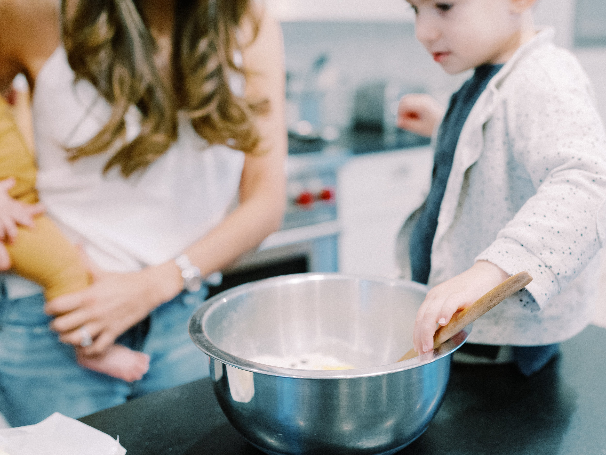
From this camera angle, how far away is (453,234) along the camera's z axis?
2.15 feet

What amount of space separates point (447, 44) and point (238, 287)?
1.28 ft

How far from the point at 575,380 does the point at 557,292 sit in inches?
7.0

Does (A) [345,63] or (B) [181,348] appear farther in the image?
(A) [345,63]

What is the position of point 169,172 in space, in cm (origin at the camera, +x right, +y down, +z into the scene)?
(-23, -10, 88)

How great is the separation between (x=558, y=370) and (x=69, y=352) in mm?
712

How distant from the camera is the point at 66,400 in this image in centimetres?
80

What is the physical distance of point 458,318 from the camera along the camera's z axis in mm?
434

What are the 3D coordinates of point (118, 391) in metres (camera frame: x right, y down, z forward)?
(-0.30, 0.27, 0.83)

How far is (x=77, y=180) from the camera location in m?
0.84

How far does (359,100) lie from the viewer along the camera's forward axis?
2533mm

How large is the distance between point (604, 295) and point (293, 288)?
8.04 feet

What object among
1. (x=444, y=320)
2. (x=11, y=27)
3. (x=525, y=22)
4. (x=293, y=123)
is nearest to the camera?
(x=444, y=320)

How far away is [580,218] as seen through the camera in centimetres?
47

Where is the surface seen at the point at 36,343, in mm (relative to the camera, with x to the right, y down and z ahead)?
(-414, 181, 781)

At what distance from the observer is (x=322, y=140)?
6.84 ft

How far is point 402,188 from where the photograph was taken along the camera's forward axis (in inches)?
85.9

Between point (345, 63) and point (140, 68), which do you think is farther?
point (345, 63)

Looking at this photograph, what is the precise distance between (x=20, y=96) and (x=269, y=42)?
2.09 feet

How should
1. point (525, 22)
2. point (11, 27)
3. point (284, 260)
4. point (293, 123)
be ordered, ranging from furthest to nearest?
point (293, 123) > point (284, 260) > point (11, 27) > point (525, 22)

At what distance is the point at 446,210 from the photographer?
642 mm

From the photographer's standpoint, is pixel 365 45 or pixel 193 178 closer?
pixel 193 178

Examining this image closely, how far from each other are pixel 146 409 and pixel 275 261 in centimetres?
125
